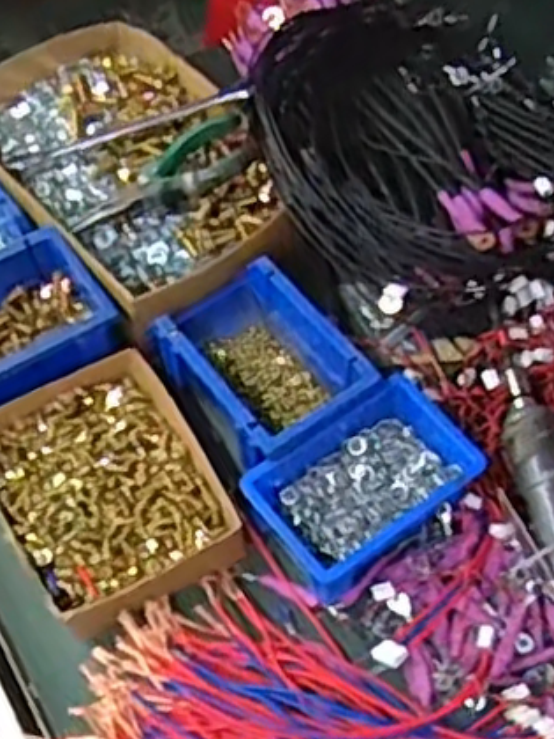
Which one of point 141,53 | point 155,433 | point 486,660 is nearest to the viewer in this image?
point 486,660

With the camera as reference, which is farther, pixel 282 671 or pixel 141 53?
pixel 141 53

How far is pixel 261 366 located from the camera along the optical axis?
2.501ft

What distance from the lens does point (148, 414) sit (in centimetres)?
72.3

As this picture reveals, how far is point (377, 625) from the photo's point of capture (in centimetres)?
65.7

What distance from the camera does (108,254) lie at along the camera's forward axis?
80.7 cm

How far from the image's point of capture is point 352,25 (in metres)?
0.906

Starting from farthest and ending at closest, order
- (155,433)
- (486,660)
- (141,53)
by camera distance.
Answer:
(141,53), (155,433), (486,660)

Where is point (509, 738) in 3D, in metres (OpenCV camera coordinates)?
(0.148, 0.235, 0.596)

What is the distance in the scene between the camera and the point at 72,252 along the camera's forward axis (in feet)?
2.469

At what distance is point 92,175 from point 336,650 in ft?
1.451

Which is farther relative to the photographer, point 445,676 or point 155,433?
point 155,433

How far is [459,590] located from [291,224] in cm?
30.6

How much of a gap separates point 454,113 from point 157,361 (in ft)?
1.125

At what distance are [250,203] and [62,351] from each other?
19.6cm

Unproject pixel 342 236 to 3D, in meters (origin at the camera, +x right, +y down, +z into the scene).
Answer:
(0.050, -0.099, 0.762)

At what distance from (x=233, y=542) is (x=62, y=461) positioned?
13.6 centimetres

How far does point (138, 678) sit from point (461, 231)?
1.407 feet

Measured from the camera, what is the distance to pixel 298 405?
742 millimetres

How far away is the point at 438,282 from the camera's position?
29.88 inches

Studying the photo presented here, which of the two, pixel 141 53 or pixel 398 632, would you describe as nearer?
pixel 398 632

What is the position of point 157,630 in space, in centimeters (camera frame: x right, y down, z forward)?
(-7.8, 17.1, 63.7)

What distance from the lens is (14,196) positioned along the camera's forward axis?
0.793 m
